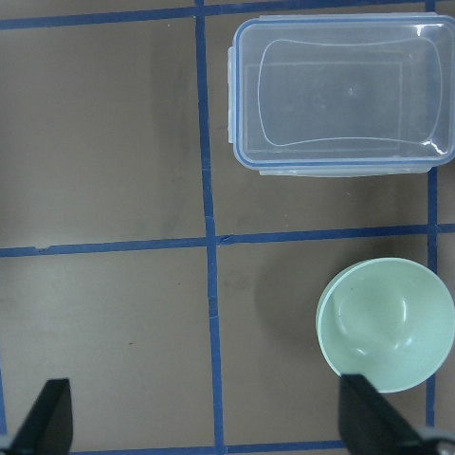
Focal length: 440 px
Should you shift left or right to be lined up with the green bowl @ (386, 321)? Easy: right.
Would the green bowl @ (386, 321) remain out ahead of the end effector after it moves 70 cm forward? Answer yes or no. no
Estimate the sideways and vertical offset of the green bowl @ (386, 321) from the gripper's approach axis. It's 22.1 cm right and 7.9 cm down in the gripper's frame.
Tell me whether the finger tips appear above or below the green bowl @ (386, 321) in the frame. The finger tips appear below the green bowl @ (386, 321) in the frame.
